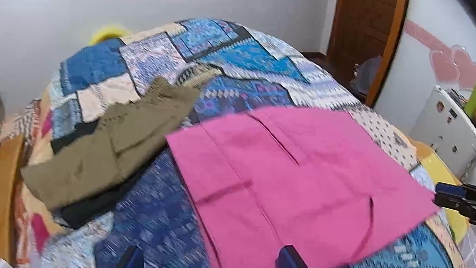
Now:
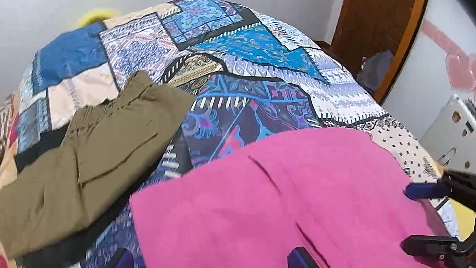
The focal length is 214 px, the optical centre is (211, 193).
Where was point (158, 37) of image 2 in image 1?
[168, 52]
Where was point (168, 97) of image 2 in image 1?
[182, 93]
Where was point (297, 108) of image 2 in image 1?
[277, 98]
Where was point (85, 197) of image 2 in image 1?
[119, 162]
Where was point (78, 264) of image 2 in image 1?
[110, 213]
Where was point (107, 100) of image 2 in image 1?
[130, 101]
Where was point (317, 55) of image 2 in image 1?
[299, 61]
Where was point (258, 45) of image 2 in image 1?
[250, 55]
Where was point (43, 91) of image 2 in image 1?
[73, 93]
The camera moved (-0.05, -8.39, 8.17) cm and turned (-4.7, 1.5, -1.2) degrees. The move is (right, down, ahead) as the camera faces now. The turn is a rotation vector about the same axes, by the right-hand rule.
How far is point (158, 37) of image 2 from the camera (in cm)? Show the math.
Same point in image 1: (168, 52)
Lens distortion: too large to triangulate
Depth by eye ≈ 43.2 cm
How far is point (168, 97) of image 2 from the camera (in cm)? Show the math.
Same point in image 1: (182, 93)
Lens distortion: too large to triangulate
Depth by eye ≈ 25.6 cm
